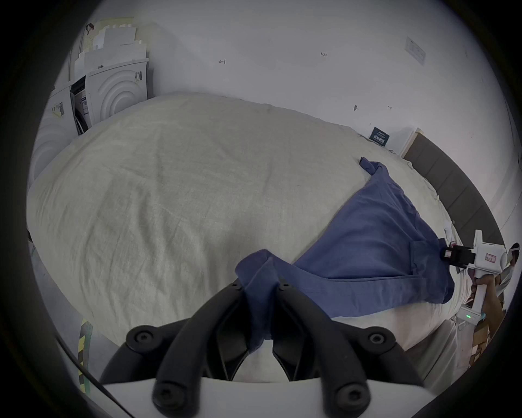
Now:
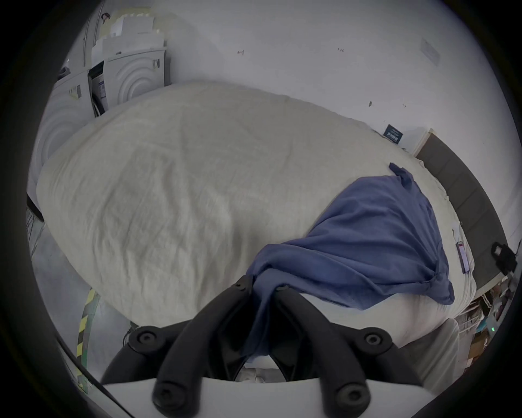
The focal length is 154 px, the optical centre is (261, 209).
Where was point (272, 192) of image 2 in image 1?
[250, 223]
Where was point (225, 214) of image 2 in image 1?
[200, 253]
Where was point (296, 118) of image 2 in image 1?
[278, 131]
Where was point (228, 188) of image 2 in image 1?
[203, 223]
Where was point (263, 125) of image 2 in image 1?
[242, 142]
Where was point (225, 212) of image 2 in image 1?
[201, 251]
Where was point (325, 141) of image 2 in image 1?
[308, 154]
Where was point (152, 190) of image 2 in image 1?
[128, 226]
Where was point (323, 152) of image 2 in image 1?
[306, 168]
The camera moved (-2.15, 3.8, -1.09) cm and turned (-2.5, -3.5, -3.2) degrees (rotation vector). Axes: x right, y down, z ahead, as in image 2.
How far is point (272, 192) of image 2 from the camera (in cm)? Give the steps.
Match in image 1: (250, 223)
Lens distortion: small
Without the rotation = (250, 223) rotated by (2.5, 3.5, 3.2) degrees = (259, 216)
Parallax in y = 216 - 192 = 24 px
Pixels from centre = 216 - 209 = 7 px
Depth = (focal length * move down - pixels from centre * move ahead) / parallax = (154 * 3.8 - 7 * (-1.09)) / 24 = (585.2 - (-7.63)) / 24 = 592.83 / 24 = 24.7 cm
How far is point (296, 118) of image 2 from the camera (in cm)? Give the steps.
Match in image 1: (278, 131)
Lens distortion: too large to triangulate
Depth: about 48.3 cm
